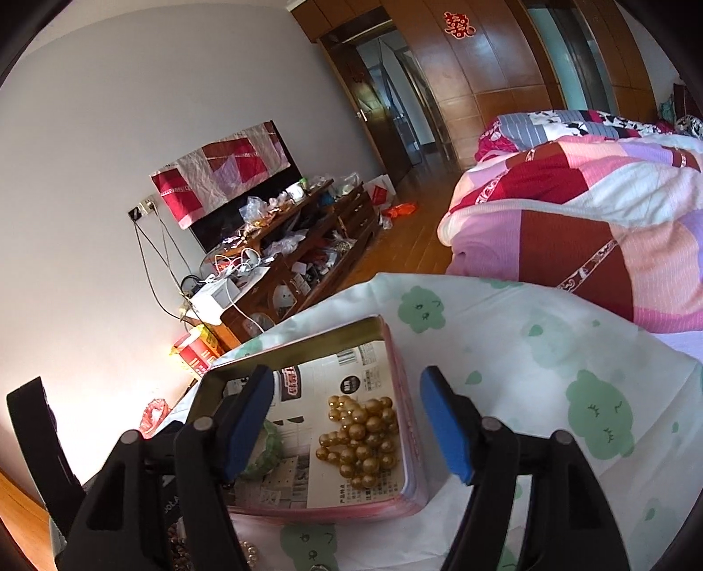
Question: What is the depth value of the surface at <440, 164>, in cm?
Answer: 323.3 cm

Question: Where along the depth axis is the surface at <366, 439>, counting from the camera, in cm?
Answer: 15.5 cm

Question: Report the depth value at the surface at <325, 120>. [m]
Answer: 2.213 m

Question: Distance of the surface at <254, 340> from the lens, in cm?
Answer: 32.6 cm

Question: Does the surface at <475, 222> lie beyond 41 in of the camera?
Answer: No

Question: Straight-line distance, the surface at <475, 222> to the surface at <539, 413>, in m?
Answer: 0.375 m

